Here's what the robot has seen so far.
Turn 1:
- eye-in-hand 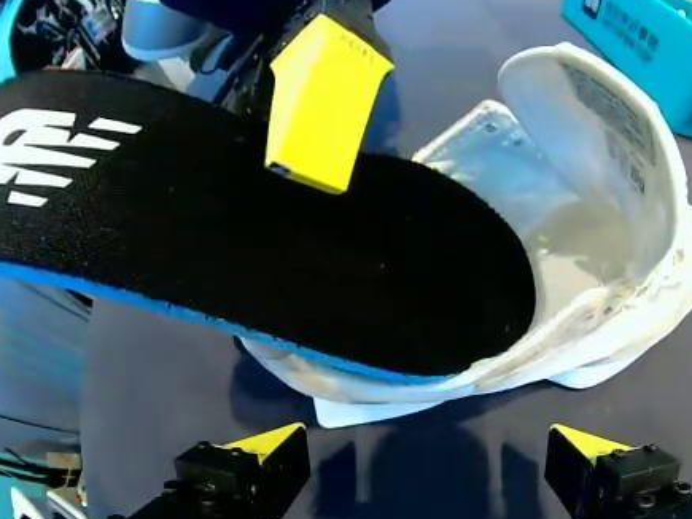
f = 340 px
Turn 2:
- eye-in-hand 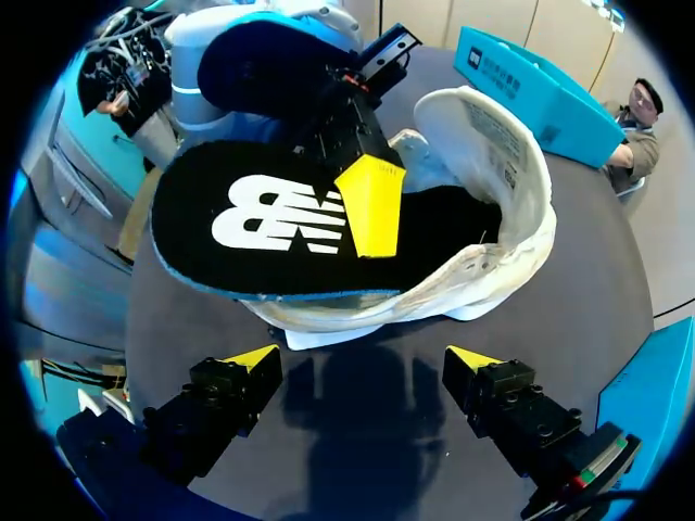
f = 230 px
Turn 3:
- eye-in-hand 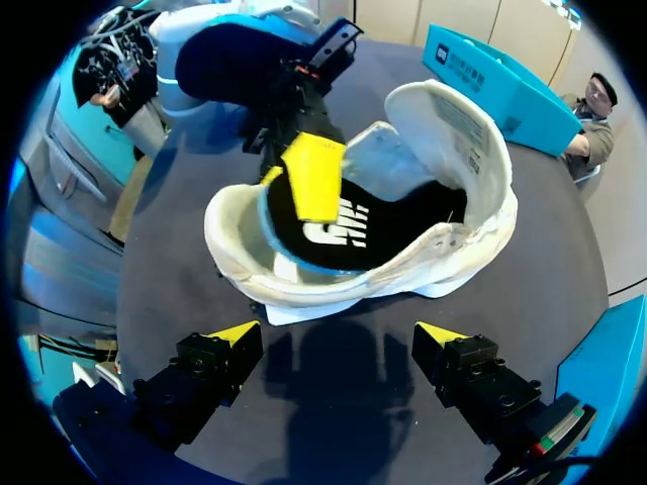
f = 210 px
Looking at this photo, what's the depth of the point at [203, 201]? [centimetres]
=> About 23.2 cm.
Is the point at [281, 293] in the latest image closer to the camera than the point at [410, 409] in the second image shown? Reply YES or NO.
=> YES.
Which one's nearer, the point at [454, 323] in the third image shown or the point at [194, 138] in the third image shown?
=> The point at [454, 323] in the third image shown.
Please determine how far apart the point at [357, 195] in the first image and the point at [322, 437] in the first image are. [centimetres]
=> About 14.9 cm.
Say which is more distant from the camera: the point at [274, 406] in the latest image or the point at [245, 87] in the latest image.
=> The point at [274, 406] in the latest image.
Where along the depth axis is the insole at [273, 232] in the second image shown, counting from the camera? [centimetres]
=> About 6.7 cm.
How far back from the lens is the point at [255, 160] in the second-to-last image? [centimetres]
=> About 7.0 cm.
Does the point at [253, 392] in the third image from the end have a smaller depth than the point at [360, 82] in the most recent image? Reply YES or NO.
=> YES.
